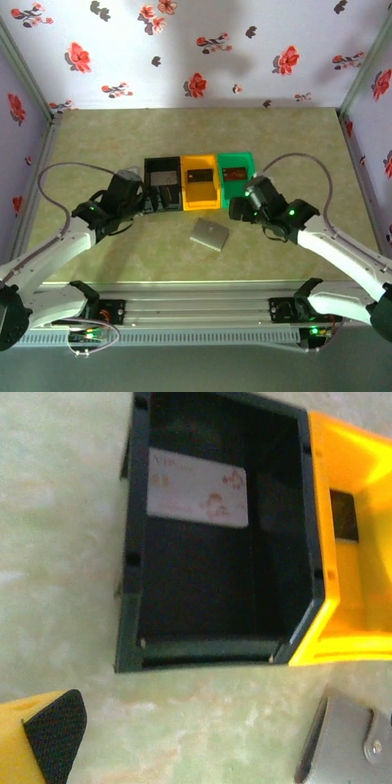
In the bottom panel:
find the forward offset of the flat grey card holder @ (346, 743) from the fingertips along the gripper's axis

9.3 centimeters

What left/right and up/down correction puts the flat grey card holder @ (346, 743) dead ahead of the jaws?

right 8.5 centimeters, down 15.8 centimeters

